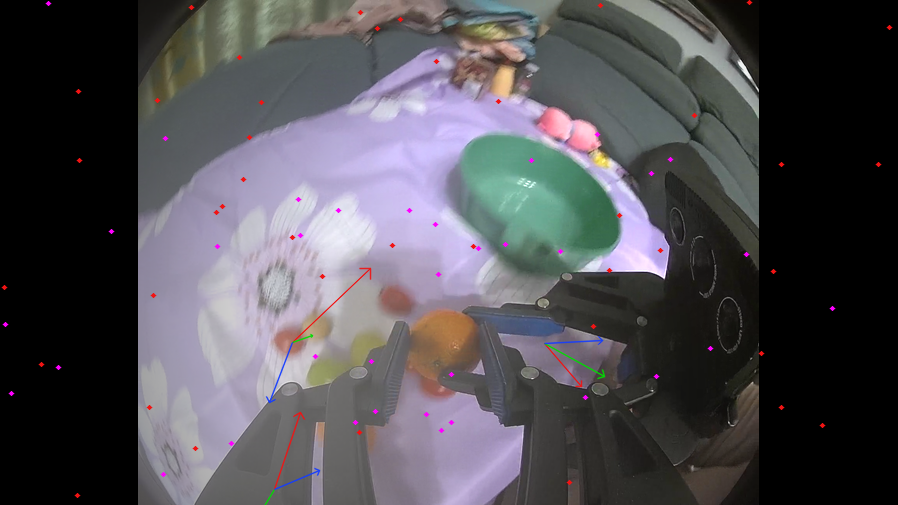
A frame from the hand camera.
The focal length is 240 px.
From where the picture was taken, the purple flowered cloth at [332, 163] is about 296 mm away.
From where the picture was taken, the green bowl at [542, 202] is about 324 mm away.
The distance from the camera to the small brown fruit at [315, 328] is 173 mm.
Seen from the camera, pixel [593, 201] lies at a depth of 277 mm.
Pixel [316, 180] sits 270 mm from the camera.
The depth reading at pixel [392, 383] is 80 mm.
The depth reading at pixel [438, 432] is 155 mm.
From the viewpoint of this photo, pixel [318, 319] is 177 mm away.
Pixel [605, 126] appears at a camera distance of 524 mm.
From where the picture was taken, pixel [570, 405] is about 62 mm away.
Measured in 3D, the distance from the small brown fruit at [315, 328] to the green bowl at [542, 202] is 325 mm.
